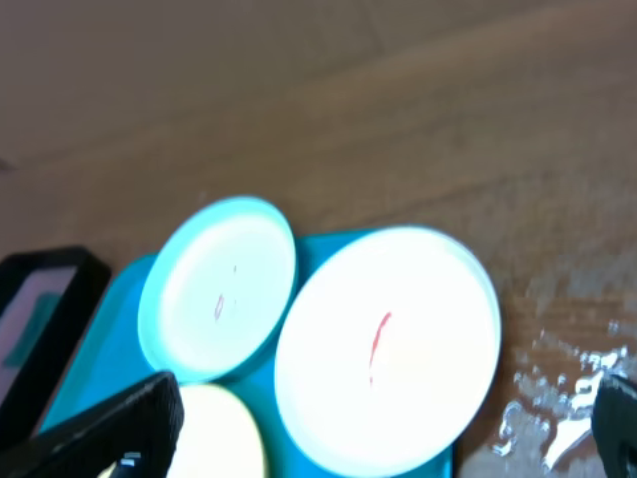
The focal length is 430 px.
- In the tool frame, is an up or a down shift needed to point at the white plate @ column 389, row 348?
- down
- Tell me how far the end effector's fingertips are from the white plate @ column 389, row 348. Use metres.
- ~0.240 m
